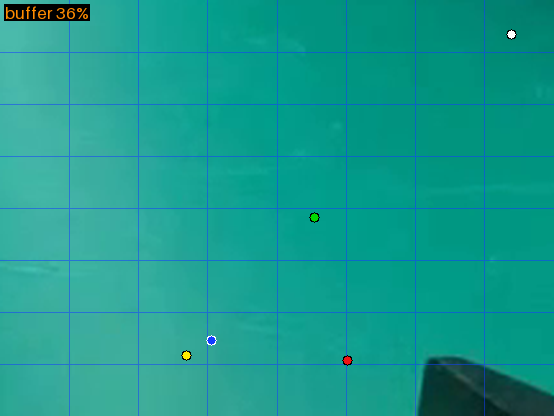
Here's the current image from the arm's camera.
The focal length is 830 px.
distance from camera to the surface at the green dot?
21.7 cm
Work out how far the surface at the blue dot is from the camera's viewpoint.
19.5 cm
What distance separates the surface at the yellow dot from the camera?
19.2 cm
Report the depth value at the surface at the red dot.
20.1 cm
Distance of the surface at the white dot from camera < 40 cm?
Yes
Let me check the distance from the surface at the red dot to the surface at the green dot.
3.8 cm
